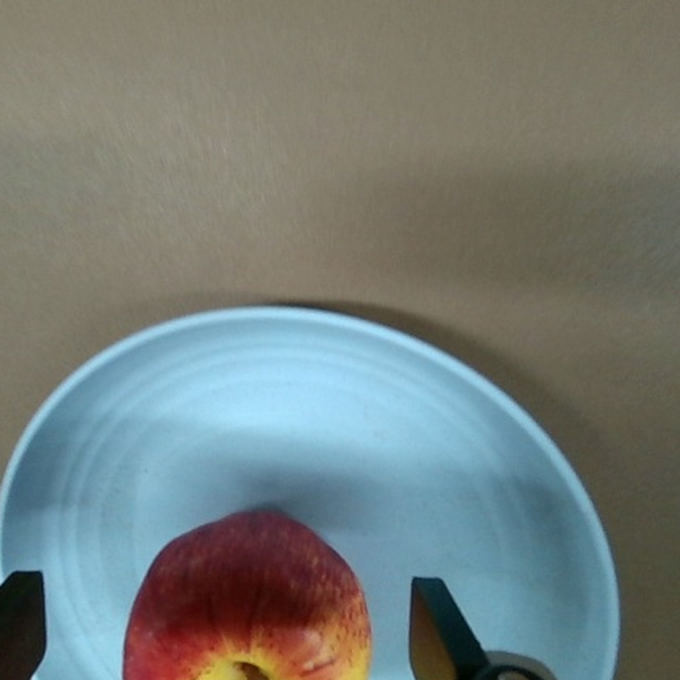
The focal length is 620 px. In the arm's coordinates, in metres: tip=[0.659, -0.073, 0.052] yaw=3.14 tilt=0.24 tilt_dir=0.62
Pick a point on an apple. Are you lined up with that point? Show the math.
Apple: at (247, 637)
Going straight down, the gripper lands at: (228, 612)
Gap right in the image ~ 0.006 m
Gap up in the image ~ -0.001 m
Image right, in the arm's axes = (cos(yaw), sin(yaw)) = (cos(3.14), sin(3.14)) = (-1.000, 0.002)
Image up, in the arm's axes = (-sin(yaw), cos(yaw)) = (-0.002, -1.000)
Move = gap right * image right + gap up * image up = 0.006 * (-1.000, 0.002) + (-0.001) * (-0.002, -1.000) = (-0.006, 0.001) m
Target = tip + move = (0.659, -0.073) + (-0.006, 0.001) = (0.653, -0.072) m
Length of the move = sqrt((-0.006)**2 + 0.001**2) = 0.006 m
Lined up (within 0.02 m)? 0.006 < 0.02, so yes
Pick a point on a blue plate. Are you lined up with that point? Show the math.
Blue plate: at (311, 421)
Going straight down, the gripper lands at: (228, 612)
Gap right in the image ~ 0.016 m
Gap up in the image ~ 0.040 m
Image right, in the arm's axes = (cos(yaw), sin(yaw)) = (cos(3.14), sin(3.14)) = (-1.000, 0.002)
Image up, in the arm's axes = (-sin(yaw), cos(yaw)) = (-0.002, -1.000)
Move = gap right * image right + gap up * image up = 0.016 * (-1.000, 0.002) + 0.040 * (-0.002, -1.000) = (-0.016, -0.040) m
Target = tip + move = (0.659, -0.073) + (-0.016, -0.040) = (0.643, -0.113) m
Length of the move = sqrt((-0.016)**2 + (-0.040)**2) = 0.043 m
Lined up (within 0.02 m)? 0.043 >= 0.02, so no
